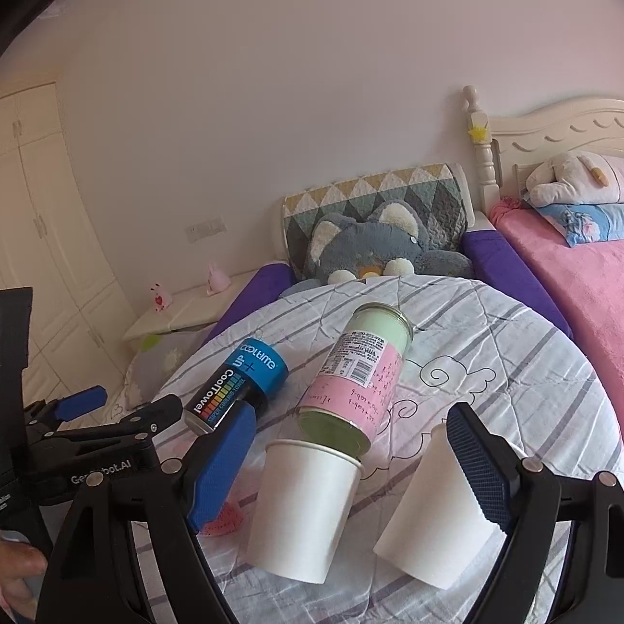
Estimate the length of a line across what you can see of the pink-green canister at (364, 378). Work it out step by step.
Actual size: about 6.1 cm
Endpoints: (325, 361), (393, 392)
Apparent size = sqrt((393 - 325)^2 + (392 - 361)^2) = 75 px
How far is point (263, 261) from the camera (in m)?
1.35
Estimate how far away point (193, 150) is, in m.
1.05
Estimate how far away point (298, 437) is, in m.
0.26
